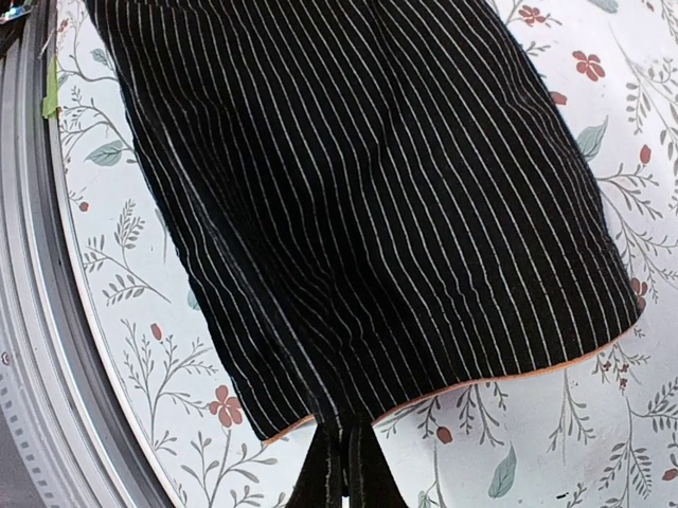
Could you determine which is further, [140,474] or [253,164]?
[140,474]

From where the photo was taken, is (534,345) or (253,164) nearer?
(534,345)

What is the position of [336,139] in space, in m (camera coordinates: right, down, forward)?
(-0.002, -0.042, 0.131)

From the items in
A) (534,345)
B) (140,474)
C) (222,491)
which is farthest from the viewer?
(140,474)

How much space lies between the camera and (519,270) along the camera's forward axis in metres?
0.111

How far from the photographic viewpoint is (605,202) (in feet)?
0.395

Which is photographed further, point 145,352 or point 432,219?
point 145,352

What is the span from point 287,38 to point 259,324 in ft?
0.398

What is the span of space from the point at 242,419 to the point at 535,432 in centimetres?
12.5

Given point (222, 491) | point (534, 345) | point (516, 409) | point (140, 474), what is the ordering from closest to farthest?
point (534, 345), point (516, 409), point (222, 491), point (140, 474)

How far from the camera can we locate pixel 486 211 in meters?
0.119

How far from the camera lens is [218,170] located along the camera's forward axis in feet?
0.449

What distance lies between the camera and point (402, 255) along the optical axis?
0.410 feet

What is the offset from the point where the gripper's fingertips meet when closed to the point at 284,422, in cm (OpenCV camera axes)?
(-2.2, 1.1, 3.0)

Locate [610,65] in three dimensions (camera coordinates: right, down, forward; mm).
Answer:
(127, -88, 121)

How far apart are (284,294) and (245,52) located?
0.353 ft

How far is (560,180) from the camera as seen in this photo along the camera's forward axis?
0.116 m

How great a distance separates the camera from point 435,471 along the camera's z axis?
0.418ft

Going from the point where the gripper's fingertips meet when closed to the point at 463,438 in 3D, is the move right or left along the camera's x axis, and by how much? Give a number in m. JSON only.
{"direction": "right", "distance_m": 0.048}

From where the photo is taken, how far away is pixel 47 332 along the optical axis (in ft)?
0.567

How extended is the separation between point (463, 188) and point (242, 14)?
0.130 metres

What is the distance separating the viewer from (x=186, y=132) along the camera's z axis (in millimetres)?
138

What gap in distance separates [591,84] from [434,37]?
7.5cm

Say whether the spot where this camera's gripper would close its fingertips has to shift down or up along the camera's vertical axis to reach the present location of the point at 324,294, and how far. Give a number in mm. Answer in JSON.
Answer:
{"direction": "up", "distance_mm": 37}

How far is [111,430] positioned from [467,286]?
21.2cm

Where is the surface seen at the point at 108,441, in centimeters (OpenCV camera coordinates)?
(-13.8, 11.3, 16.4)

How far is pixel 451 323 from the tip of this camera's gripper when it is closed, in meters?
0.052
